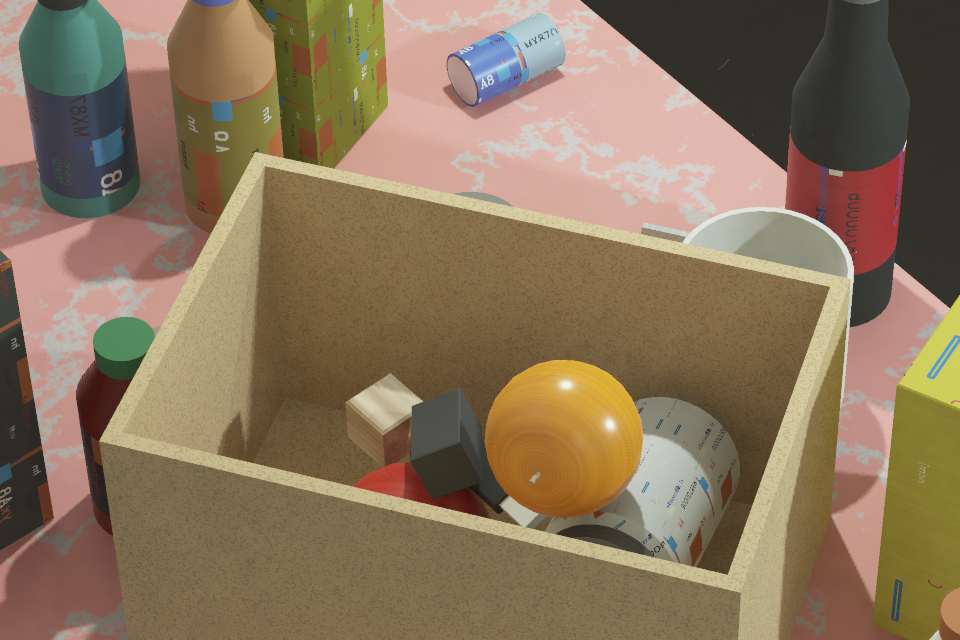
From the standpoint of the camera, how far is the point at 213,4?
1.767 m

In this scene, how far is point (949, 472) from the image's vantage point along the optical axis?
156.7cm

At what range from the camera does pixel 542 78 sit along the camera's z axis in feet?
6.417

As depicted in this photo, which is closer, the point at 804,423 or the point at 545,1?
the point at 804,423

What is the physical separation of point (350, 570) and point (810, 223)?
34.6 centimetres

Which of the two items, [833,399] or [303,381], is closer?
[833,399]

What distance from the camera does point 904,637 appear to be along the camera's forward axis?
1.664 m

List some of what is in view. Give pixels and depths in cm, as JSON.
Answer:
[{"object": "battery", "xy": [506, 59], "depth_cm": 192.5}]

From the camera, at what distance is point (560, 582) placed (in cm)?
150.3

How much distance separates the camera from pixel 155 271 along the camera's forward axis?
6.077ft

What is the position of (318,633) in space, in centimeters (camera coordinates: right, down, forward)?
(-7.5, 14.7, 158.7)

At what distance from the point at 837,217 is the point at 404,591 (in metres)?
0.352

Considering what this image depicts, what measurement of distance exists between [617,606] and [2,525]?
1.191 feet

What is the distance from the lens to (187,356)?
5.275ft

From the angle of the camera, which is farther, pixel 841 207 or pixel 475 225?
pixel 841 207

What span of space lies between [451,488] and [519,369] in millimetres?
111

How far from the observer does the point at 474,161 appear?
1.909m

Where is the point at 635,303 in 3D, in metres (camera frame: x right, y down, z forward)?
(0.075, -0.008, 1.646)
